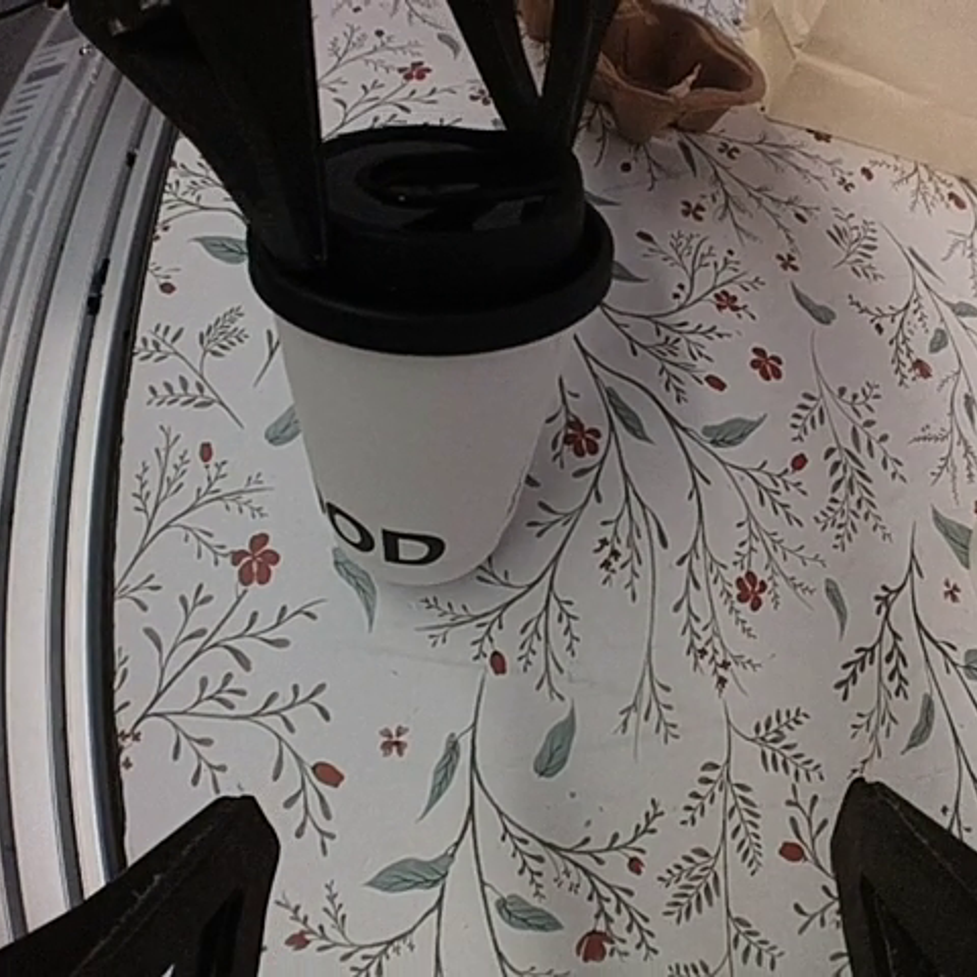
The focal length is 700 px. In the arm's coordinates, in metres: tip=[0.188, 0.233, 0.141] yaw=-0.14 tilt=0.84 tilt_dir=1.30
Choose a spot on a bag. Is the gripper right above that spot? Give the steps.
Bag: pixel (965, 86)
Spot straight below the gripper: (492, 792)
Error right in the picture ≈ 0.274 m
Error up in the picture ≈ 0.351 m
Picture right, in the arm's axes = (cos(yaw), sin(yaw)) = (cos(-0.14), sin(-0.14)) = (0.990, -0.140)
Picture up, in the arm's axes = (-sin(yaw), cos(yaw)) = (0.140, 0.990)
Move = error right × picture right + error up × picture up = 0.274 × (0.990, -0.140) + 0.351 × (0.140, 0.990) = (0.320, 0.309) m
Target = tip + move = (0.188, 0.233) + (0.320, 0.309) = (0.508, 0.542) m
Length of the move = √(0.320² + 0.309²) = 0.445 m
Lined up (within 0.02 m)? 0.445 ≥ 0.02, so no
